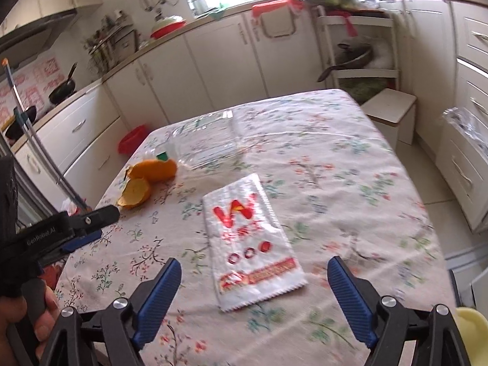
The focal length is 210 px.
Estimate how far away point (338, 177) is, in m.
0.209
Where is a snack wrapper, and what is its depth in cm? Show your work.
Position in the image: (251, 242)
Endpoints: (209, 254), (282, 228)
Apparent size = √((282 − 209)² + (254 − 228)²) = 77 px
Physical size ≈ 7.0 cm
Depth = focal length × physical size ÷ apparent size = 210 × 7.0 ÷ 77 = 19.1 cm
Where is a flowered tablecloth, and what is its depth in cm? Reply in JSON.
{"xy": [321, 168], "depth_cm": 22.6}
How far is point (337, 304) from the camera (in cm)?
12.5
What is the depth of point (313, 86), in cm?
105.0
